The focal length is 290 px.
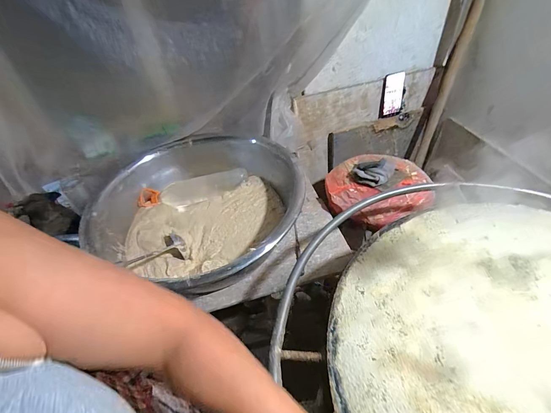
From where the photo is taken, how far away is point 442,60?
1.03 m

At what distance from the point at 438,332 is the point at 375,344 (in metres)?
0.10

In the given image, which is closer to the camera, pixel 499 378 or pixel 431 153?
pixel 499 378

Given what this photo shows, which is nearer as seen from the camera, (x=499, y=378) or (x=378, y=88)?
(x=499, y=378)

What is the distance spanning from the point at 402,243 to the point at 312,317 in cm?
89.6

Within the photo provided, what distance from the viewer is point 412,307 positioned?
477 mm

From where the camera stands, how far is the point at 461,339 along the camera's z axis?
1.426 ft

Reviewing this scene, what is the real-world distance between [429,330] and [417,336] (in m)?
0.02

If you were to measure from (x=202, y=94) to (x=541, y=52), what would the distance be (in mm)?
1004

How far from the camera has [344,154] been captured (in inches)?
47.79

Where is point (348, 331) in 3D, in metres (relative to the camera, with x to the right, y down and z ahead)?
(0.117, 0.201, 0.463)

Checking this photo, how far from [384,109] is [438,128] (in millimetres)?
240

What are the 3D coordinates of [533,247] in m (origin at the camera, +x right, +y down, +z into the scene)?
(0.473, 0.075, 0.530)

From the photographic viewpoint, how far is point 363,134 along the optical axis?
1147 mm

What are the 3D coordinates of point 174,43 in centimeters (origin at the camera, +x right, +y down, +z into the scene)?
(-27.9, -45.4, 80.2)

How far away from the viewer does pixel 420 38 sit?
38.88 inches

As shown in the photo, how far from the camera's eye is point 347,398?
0.40 m

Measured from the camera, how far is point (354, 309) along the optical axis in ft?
1.59

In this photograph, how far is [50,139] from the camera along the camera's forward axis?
949mm

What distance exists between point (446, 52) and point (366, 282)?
0.95 m

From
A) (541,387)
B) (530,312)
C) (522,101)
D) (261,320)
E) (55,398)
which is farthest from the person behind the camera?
(261,320)

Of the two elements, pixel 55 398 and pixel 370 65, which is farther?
pixel 370 65

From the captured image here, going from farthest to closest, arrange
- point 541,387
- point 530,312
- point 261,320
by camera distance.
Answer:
point 261,320 > point 530,312 > point 541,387
